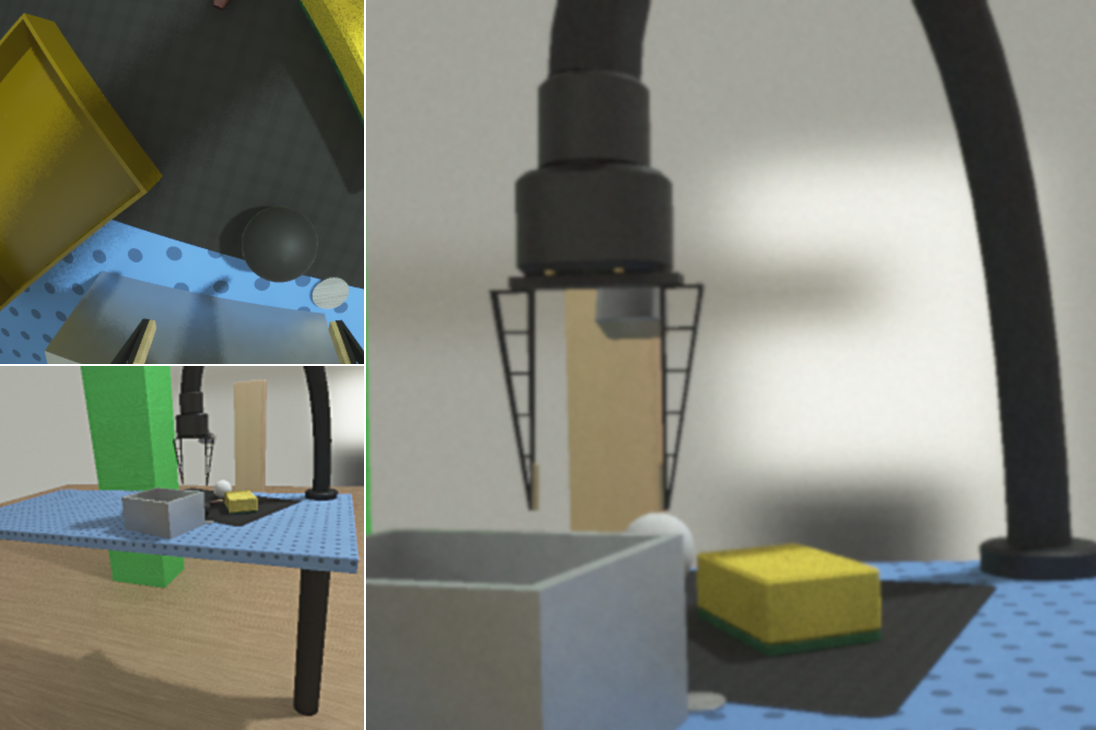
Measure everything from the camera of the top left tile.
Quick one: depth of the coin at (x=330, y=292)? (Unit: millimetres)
184 millimetres, roughly.
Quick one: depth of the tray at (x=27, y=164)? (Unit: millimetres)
199 millimetres, roughly.
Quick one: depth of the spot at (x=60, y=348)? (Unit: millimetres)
142 millimetres, roughly.
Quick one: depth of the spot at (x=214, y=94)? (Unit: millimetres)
169 millimetres, roughly.
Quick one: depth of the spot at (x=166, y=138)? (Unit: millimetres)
181 millimetres, roughly.
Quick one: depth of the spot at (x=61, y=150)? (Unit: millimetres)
192 millimetres, roughly.
